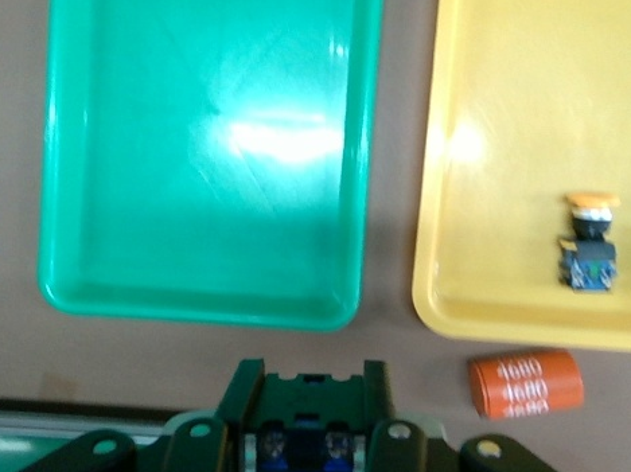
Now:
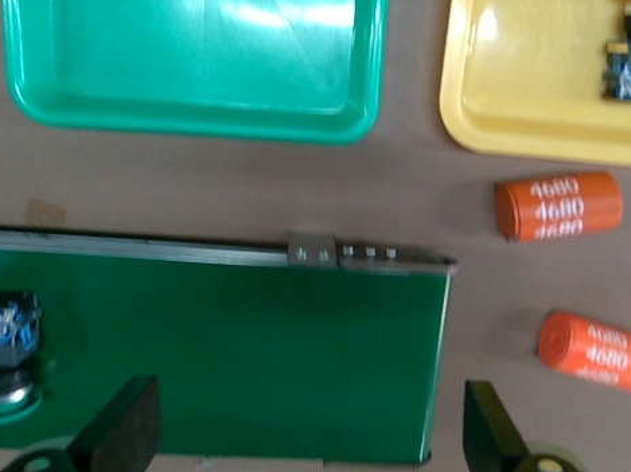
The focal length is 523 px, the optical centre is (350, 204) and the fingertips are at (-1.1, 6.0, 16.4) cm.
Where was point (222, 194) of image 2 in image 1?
[220, 373]
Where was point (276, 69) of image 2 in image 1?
[270, 261]
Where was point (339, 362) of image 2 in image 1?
out of view
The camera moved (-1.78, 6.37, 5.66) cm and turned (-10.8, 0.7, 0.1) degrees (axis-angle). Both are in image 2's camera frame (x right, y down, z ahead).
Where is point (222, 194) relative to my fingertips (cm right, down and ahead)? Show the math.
In image 1: (220, 373)
Lens distortion: small
Without the rotation = (220, 373) rotated by (10.8, -0.7, -0.1) degrees = (219, 270)
Shift in y = 270 - 194 = 76 px
Pixels from centre = 270 - 204 = 66 px
Depth = (focal length · move down - pixels from centre · move ahead) / shift = (523 · 6.37 - 66 · 5.66) / 76 = (3331.51 - 373.56) / 76 = 2957.95 / 76 = 38.9 cm
Right of the camera = (x - centre x) · depth / focal length = (222 - 350) · 38.9 / 523 = -9.5 cm
Down from the camera = (y - centre y) · depth / focal length = (194 - 204) · 38.9 / 523 = -0.7 cm
From the fingertips = (right, down, depth) - fingertips = (-9.5, -0.7, 38.9) - (-1.1, 6.0, 16.4) = (-8.4, -6.7, 22.5) cm
If I closed now, would that point be between the fingertips? no
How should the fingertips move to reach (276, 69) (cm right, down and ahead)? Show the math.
In image 1: (270, 261)
Lens distortion: small
Without the rotation = (270, 261) rotated by (10.8, -0.7, -0.1) degrees = (264, 162)
Shift in y = 162 - 69 = 93 px
Pixels from centre = 162 - 204 = -42 px
Depth = (focal length · move down - pixels from centre · move ahead) / shift = (523 · 6.37 - (-42) · 5.66) / 93 = (3331.51 - (-237.72)) / 93 = 3569.23 / 93 = 38.4 cm
Right of the camera = (x - centre x) · depth / focal length = (276 - 350) · 38.4 / 523 = -5.4 cm
Down from the camera = (y - centre y) · depth / focal length = (69 - 204) · 38.4 / 523 = -9.9 cm
From the fingertips = (right, down, depth) - fingertips = (-5.4, -9.9, 38.4) - (-1.1, 6.0, 16.4) = (-4.3, -15.9, 22.0) cm
If I closed now, would that point be between the fingertips? no
